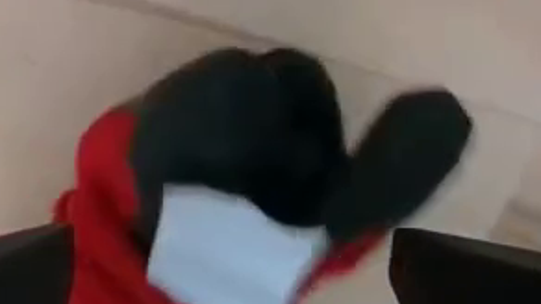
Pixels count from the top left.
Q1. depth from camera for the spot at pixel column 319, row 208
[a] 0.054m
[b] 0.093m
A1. [b] 0.093m

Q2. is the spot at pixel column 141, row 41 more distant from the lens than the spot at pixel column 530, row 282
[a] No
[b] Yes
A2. [b] Yes

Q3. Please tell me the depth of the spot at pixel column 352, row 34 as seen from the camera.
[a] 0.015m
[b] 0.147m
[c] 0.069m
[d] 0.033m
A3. [b] 0.147m

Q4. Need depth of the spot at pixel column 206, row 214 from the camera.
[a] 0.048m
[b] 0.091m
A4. [b] 0.091m

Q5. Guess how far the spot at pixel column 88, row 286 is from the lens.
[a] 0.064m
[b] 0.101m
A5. [b] 0.101m

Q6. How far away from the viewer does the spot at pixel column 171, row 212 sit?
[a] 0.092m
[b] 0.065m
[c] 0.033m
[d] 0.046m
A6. [a] 0.092m

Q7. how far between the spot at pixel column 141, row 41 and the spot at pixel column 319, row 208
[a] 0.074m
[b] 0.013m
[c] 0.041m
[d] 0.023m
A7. [a] 0.074m

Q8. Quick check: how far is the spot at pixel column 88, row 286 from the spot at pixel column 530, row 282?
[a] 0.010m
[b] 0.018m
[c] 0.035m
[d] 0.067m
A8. [d] 0.067m

